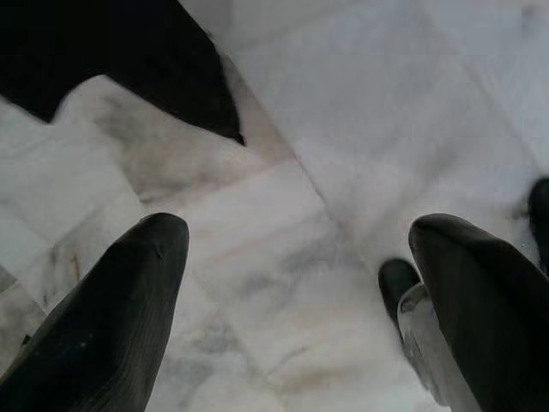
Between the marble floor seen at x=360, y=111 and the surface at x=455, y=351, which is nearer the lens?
The surface at x=455, y=351
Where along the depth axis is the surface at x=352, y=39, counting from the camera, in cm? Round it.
63 centimetres
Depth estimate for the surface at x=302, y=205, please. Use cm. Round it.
65 centimetres
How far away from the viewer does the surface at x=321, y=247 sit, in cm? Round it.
64 centimetres
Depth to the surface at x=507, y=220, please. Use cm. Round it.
57 centimetres
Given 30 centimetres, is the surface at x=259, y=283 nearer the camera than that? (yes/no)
No
